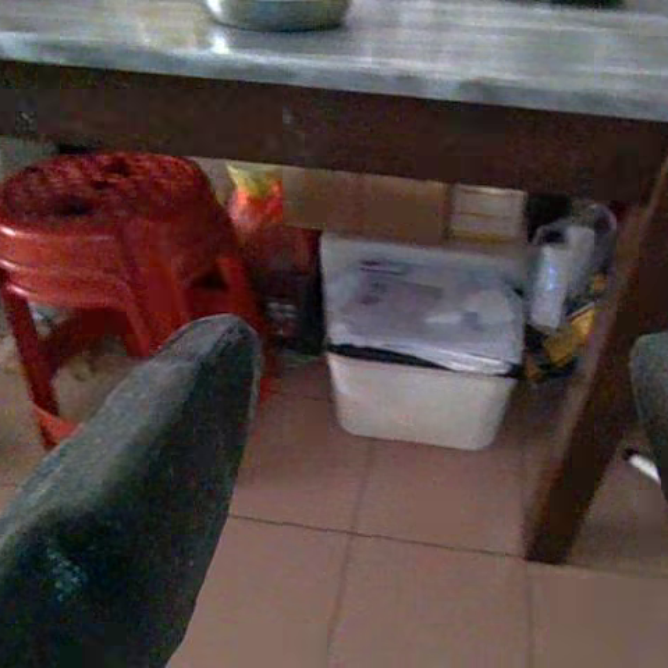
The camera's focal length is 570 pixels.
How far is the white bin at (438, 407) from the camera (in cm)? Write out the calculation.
Real size: about 29.2 cm
Endpoints: (335, 393), (503, 416)
Apparent size = sqrt((503 - 335)^2 + (416 - 393)^2) = 170 px
Distance from the camera = focal length * real size / apparent size = 570 * 29.2 / 170 = 97.9 cm
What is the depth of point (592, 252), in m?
1.015
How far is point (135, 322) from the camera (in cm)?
75.7
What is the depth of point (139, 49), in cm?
42.2
